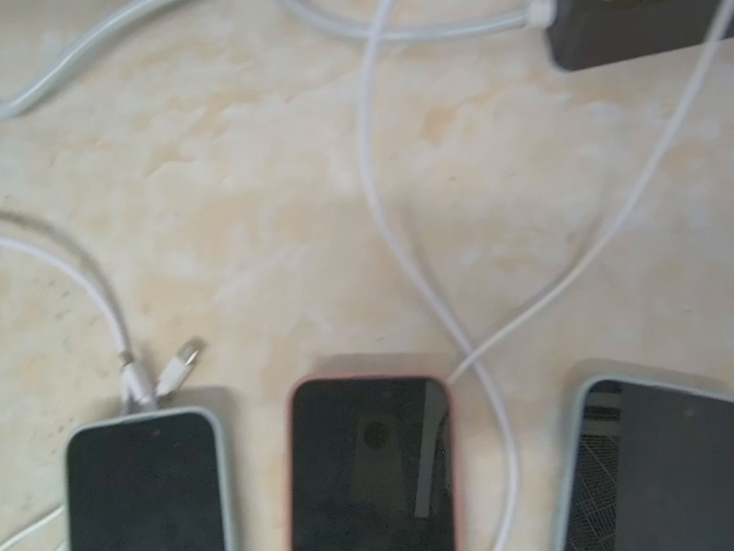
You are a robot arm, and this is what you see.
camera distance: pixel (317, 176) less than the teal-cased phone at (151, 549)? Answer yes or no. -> no
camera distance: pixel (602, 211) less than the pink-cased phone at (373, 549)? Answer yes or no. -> no
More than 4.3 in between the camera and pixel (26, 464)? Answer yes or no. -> yes
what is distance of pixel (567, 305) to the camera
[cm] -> Roughly 22.3 cm.
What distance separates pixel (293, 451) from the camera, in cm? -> Maybe 20.4 cm.
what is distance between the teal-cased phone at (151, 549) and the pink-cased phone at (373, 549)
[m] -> Straight line: 0.097 m.
